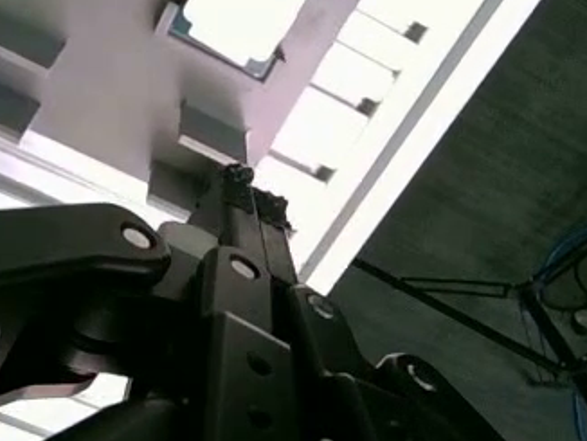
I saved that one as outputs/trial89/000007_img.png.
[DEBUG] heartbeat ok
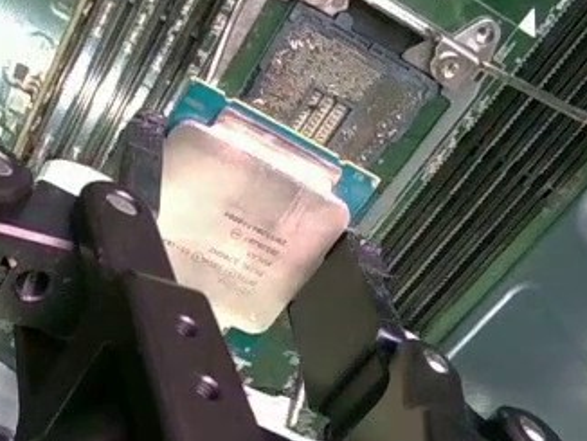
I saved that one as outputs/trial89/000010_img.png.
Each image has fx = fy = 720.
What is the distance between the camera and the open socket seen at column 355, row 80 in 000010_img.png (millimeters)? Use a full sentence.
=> The photo places the open socket seen at column 355, row 80 in 000010_img.png at a depth of 224 mm.
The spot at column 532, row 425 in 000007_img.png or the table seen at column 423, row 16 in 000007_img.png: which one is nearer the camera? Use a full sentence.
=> Between the spot at column 532, row 425 in 000007_img.png and the table seen at column 423, row 16 in 000007_img.png, the one that comes first in depth is the table seen at column 423, row 16 in 000007_img.png.
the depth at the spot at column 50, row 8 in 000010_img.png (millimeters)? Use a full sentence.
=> From the lens, the spot at column 50, row 8 in 000010_img.png is about 206 mm away.
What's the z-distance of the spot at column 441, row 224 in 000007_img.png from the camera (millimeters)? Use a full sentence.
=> The spot at column 441, row 224 in 000007_img.png lies at roughly 1387 mm from the camera.
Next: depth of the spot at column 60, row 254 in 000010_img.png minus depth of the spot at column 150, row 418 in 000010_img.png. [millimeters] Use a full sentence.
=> The additional distance from the camera to the spot at column 60, row 254 in 000010_img.png, beyond the spot at column 150, row 418 in 000010_img.png, is 28 mm.
